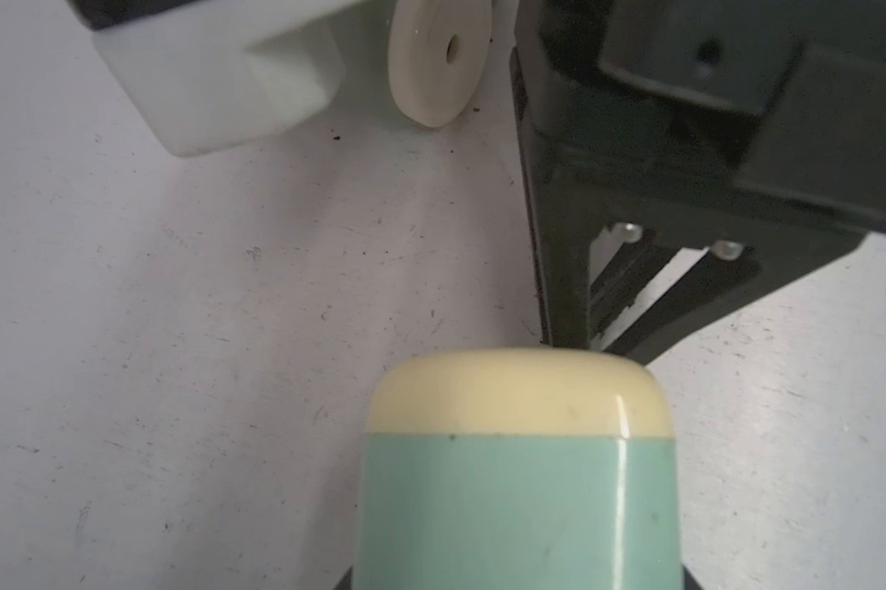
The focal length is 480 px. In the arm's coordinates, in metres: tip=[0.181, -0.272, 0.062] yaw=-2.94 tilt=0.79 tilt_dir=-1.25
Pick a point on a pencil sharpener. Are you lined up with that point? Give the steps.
Pencil sharpener: pixel (519, 511)
Where the gripper would land if it went straight down: (514, 538)
Error right in the picture ≈ 0.007 m
Error up in the picture ≈ 0.013 m
Picture right, in the arm's axes = (cos(yaw), sin(yaw)) = (cos(-2.94), sin(-2.94)) = (-0.980, -0.200)
Picture up, in the arm's axes = (-sin(yaw), cos(yaw)) = (0.200, -0.980)
Move = error right × picture right + error up × picture up = 0.007 × (-0.980, -0.200) + 0.013 × (0.200, -0.980) = (-0.004, -0.014) m
New position = tip + move = (0.181, -0.272) + (-0.004, -0.014) = (0.177, -0.286) m
Length of the move = √((-0.004)² + (-0.014)²) = 0.015 m
Lined up (within 0.02 m)? 0.015 < 0.02, so yes
